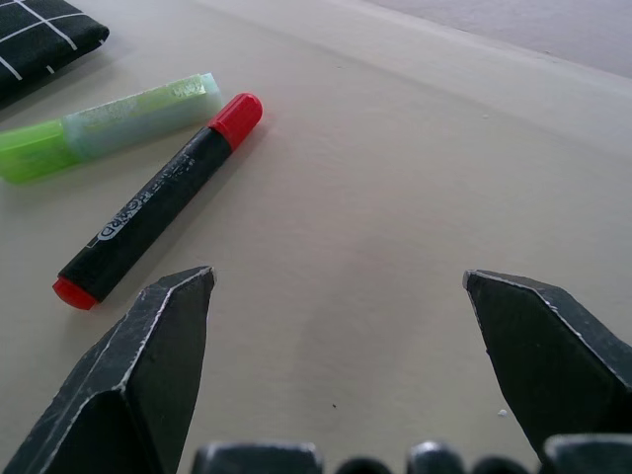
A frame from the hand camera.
The nearer to the camera, of the spot at pixel 42,100 and the spot at pixel 517,311, is the spot at pixel 517,311.
The nearer to the camera, of the spot at pixel 150,225 and the spot at pixel 349,82, is the spot at pixel 150,225.
The nearer to the camera, of the spot at pixel 581,314 and the spot at pixel 76,39, is the spot at pixel 581,314.
The 3D distance between the spot at pixel 581,314 and the spot at pixel 349,82 comes to 17.8 centimeters.
From where the picture was taken, the spot at pixel 373,61 is about 22.2 centimeters away.
The segment joining the spot at pixel 42,100 and the spot at pixel 150,225 has a length of 12.4 centimeters.
Between the spot at pixel 373,61 and the spot at pixel 76,39, the distance is 17.4 centimeters.
